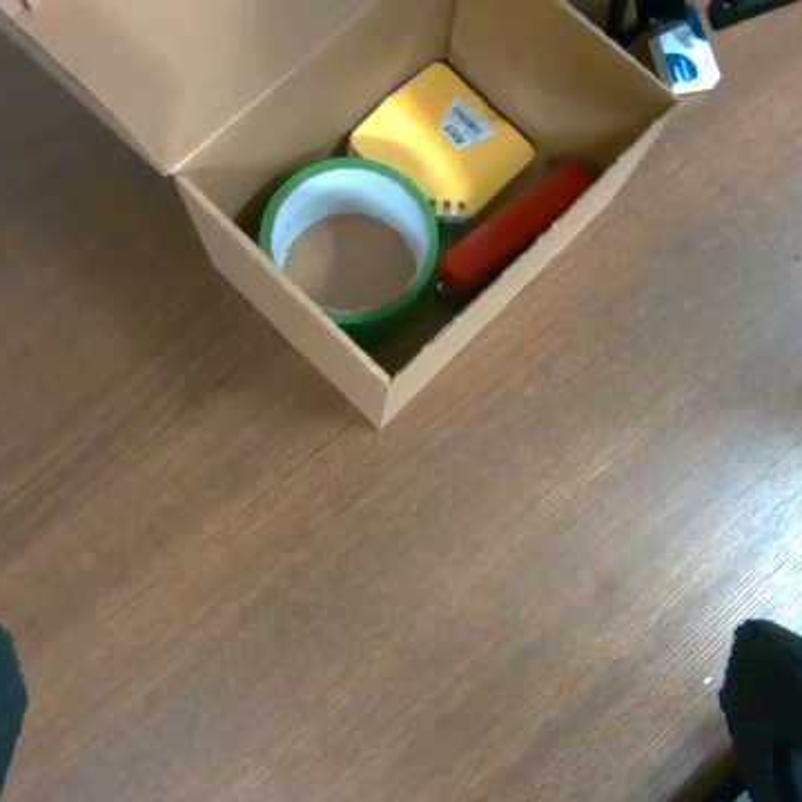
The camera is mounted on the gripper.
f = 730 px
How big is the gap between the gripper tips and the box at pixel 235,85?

29.9 centimetres

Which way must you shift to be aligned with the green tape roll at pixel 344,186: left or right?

Left

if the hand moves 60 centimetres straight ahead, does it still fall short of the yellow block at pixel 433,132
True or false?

False

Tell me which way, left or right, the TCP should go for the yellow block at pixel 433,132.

Right

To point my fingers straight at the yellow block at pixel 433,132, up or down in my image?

Up

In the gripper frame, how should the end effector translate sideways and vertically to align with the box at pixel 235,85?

Left: 6.7 centimetres; up: 5.7 centimetres

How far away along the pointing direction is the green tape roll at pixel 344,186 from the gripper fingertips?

32.7 centimetres

